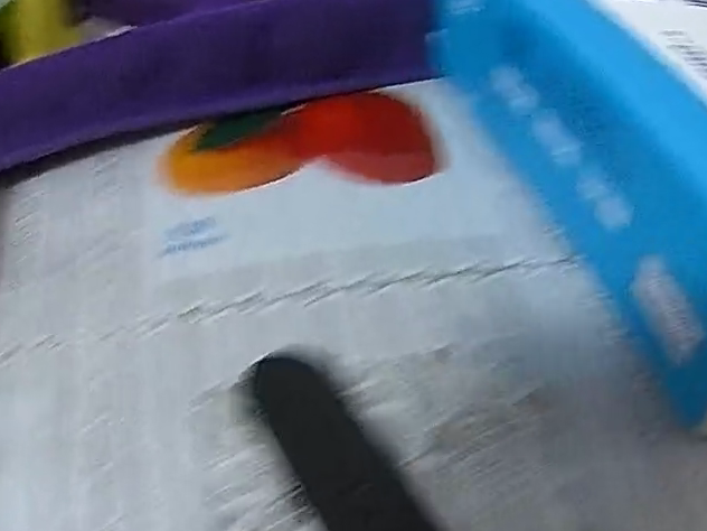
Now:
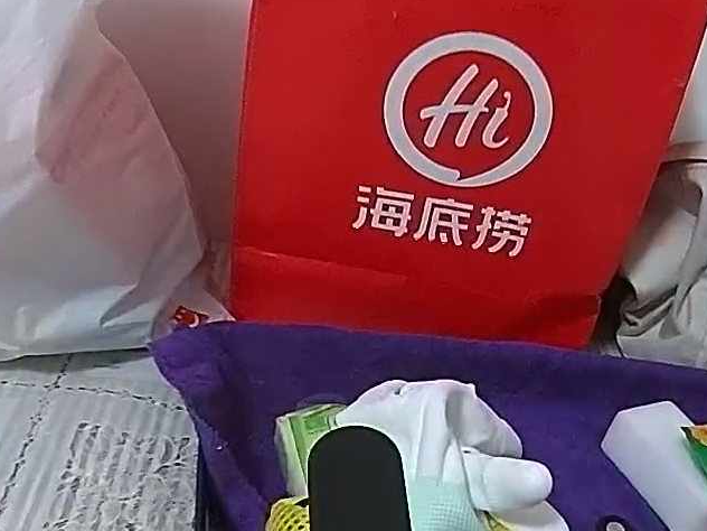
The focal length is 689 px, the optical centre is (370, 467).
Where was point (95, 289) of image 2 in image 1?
out of view
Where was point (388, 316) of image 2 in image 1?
out of view
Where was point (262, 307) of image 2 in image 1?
out of view
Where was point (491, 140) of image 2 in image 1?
out of view
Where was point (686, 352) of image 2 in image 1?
out of view
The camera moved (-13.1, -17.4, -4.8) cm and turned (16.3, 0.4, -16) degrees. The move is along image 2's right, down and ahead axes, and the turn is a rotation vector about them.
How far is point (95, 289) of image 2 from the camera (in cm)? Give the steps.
Same point in image 1: out of view, so can't triangulate
Depth by eye ≈ 32.2 cm
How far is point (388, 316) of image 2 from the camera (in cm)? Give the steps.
Same point in image 1: out of view, so can't triangulate
Depth by eye ≈ 39.9 cm
